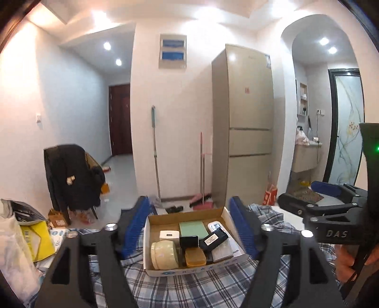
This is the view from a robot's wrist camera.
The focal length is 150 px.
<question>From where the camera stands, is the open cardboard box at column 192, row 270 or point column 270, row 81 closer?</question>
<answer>the open cardboard box at column 192, row 270</answer>
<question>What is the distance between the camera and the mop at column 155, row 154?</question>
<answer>about 5.3ft</answer>
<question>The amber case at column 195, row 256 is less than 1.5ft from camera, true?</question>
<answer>yes</answer>
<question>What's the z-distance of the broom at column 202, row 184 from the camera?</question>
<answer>about 5.2ft</answer>
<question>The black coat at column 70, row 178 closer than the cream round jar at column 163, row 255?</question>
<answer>no</answer>
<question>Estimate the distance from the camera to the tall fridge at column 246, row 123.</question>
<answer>about 4.0ft</answer>
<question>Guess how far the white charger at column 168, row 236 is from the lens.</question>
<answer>about 1.0ft</answer>
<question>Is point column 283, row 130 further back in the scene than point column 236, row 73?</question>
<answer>yes</answer>
